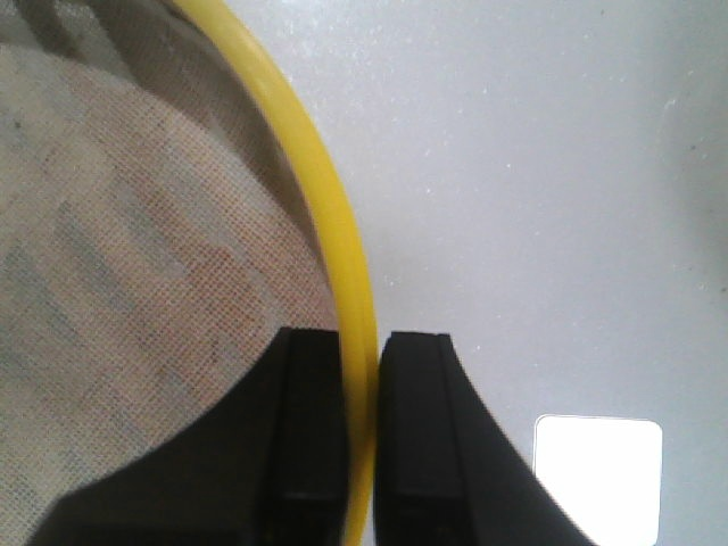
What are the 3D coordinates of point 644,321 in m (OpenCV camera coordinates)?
(0.089, 0.024, 0.180)

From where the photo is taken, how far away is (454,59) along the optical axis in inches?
7.20

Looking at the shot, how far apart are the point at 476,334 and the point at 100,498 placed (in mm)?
133

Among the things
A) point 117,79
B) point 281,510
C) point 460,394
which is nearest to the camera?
point 281,510

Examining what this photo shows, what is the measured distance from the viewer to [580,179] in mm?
182

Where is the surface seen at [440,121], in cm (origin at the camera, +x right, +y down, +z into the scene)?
(2.5, -4.1, 18.2)

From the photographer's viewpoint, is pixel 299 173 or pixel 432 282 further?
pixel 432 282

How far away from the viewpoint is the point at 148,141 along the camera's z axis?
0.17 metres

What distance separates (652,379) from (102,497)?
16.8 centimetres

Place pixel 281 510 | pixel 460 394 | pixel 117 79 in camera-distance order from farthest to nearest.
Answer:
1. pixel 117 79
2. pixel 460 394
3. pixel 281 510

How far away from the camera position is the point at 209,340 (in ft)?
0.55

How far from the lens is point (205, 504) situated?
6.4 centimetres

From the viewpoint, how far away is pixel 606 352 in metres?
0.18

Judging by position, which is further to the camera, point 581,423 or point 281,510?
point 581,423

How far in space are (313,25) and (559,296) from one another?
118 mm

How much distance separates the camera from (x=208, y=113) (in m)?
0.17

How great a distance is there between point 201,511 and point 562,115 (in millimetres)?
163

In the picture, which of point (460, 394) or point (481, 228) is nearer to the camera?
point (460, 394)

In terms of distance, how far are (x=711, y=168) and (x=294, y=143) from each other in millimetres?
146

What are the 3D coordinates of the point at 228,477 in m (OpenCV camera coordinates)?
(-0.017, 0.028, 0.069)

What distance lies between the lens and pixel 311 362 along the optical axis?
0.10 meters

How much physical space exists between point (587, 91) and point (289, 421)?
150mm

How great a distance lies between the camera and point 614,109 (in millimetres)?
183
